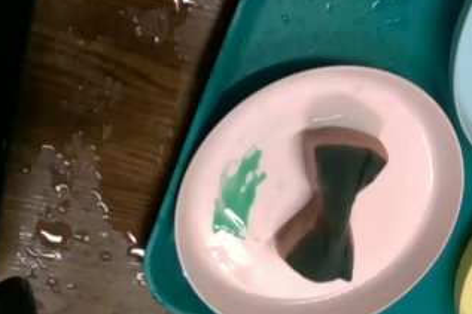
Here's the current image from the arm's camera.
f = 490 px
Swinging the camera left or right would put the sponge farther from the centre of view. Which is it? left
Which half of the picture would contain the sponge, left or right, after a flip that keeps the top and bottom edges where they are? left
